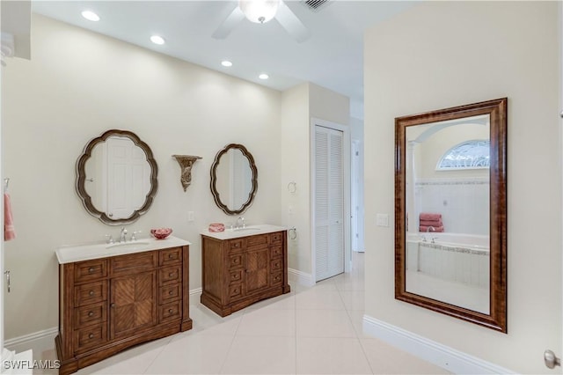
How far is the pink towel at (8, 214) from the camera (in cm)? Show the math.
Edge pixels: (8, 194), (8, 241)
Physical size ~ 28.9 cm
Size in the image = 241 - 194 = 47 px
Focal length ~ 270 px
Distance from the camera = focal length * physical size / size in the image = 270 * 28.9 / 47 = 166.0 cm
